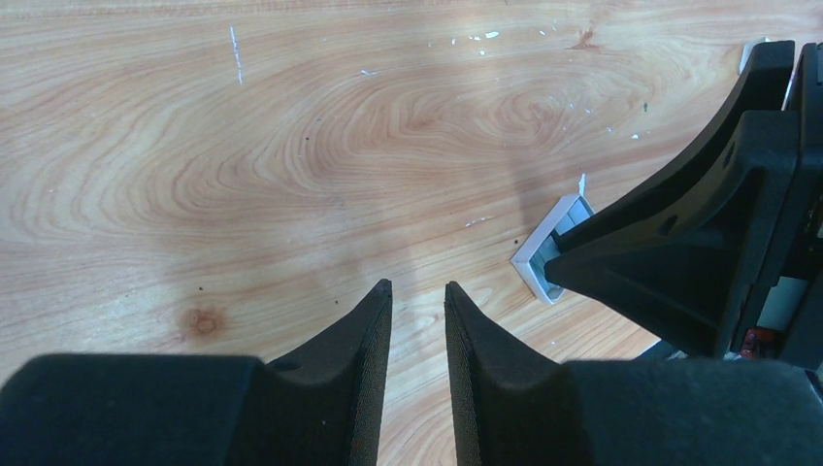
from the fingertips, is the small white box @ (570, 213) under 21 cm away yes
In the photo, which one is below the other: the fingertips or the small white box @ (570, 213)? the fingertips
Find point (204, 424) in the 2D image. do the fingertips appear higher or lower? higher
